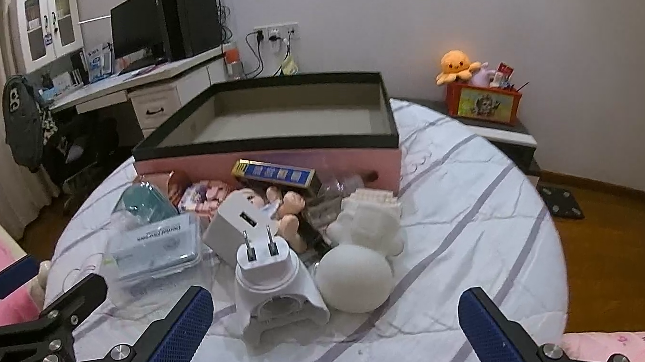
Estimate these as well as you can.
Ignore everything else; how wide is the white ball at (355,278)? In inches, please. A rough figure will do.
2 inches
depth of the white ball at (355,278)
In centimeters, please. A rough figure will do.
17 centimeters
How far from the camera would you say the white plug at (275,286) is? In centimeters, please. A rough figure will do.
15 centimeters
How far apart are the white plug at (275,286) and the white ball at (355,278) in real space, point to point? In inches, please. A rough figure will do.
2 inches
